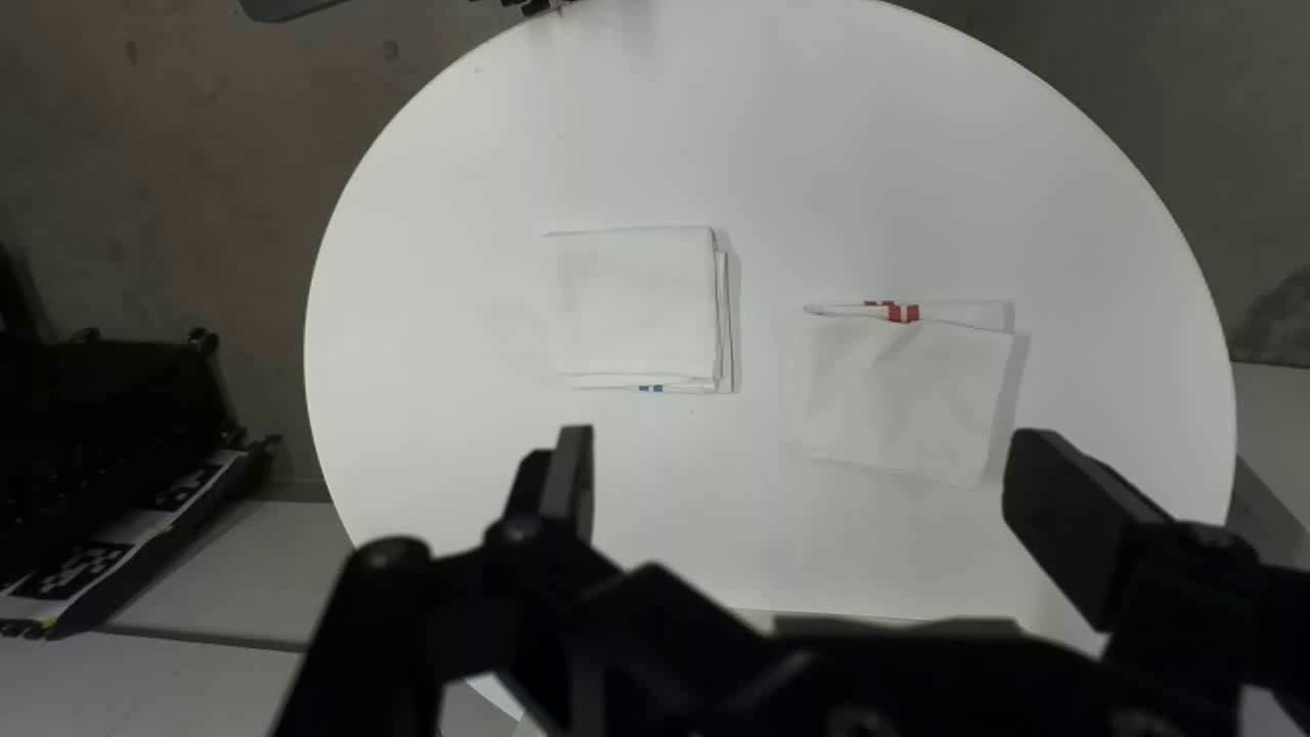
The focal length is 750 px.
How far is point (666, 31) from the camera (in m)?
0.605
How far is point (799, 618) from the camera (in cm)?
79.9
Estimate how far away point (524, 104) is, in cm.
66.2
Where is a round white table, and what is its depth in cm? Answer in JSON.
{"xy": [440, 306], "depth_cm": 77.4}
